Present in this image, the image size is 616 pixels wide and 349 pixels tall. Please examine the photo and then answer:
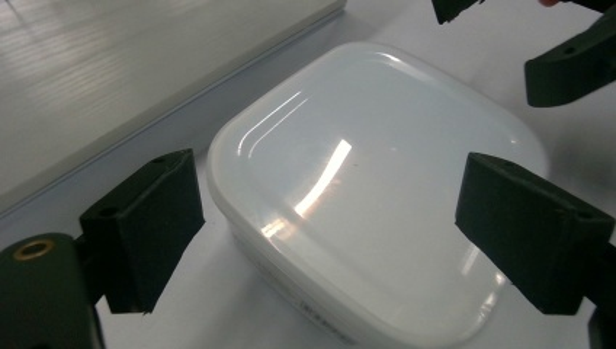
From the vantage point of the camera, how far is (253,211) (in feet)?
0.347

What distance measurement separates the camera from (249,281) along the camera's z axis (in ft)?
0.510

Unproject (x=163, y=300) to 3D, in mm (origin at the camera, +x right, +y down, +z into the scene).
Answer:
(-67, 58, 146)

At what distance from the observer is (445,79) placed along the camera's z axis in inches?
6.11

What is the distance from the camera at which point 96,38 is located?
21.6cm

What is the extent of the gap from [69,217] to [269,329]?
0.385 feet

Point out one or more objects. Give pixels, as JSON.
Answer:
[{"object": "container", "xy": [378, 197]}]

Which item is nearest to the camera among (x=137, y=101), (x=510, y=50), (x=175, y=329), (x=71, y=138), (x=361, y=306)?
(x=361, y=306)

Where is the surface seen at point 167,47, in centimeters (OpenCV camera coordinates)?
(-9.9, -9.0, 22.0)

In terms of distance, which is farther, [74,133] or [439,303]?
[74,133]

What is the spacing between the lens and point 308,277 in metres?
0.097

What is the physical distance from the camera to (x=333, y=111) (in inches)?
5.36

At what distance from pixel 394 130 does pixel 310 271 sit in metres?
0.071

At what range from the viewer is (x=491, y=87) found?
271 millimetres

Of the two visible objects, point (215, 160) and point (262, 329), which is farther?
point (262, 329)

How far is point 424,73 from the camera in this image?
0.512ft

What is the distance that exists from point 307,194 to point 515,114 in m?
0.228

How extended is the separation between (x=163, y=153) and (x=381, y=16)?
9.67 inches
